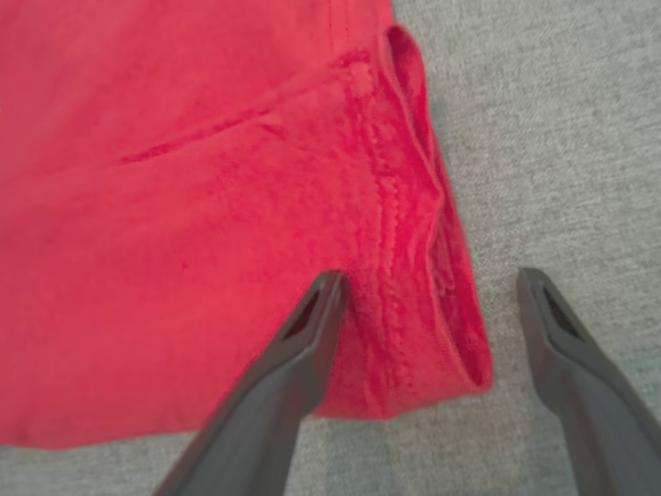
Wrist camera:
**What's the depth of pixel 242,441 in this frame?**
Approx. 6.9 centimeters

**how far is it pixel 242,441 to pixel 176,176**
Approx. 8.0 centimeters

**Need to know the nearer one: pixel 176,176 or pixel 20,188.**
Pixel 176,176

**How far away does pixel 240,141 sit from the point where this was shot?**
Approx. 12.0 centimeters

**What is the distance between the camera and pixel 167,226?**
Approx. 12.5 centimeters

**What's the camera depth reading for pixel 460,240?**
Approx. 9.7 centimeters

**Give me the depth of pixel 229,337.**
Approx. 11.5 centimeters

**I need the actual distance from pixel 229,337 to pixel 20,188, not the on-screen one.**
Approx. 8.4 centimeters

